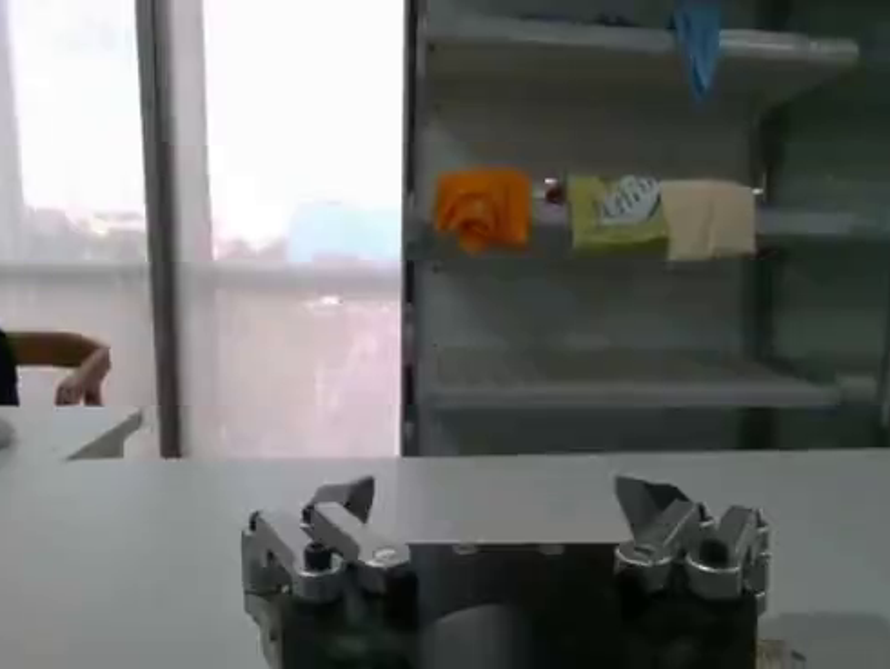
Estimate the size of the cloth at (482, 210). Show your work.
Physical size ≈ 18.0 cm
Edges: (435, 210), (529, 210)
Apparent size = 529 − 435 = 94 px
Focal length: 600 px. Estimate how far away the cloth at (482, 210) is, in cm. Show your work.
Depth = focal length × physical size / apparent size = 600 × 18.0 / 94 = 114.9 cm
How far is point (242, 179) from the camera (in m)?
1.686
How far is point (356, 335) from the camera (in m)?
1.751
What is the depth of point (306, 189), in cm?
169.0
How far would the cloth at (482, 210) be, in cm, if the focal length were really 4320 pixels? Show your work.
Depth = focal length × physical size / apparent size = 4320 × 18.0 / 94 = 827.2 cm
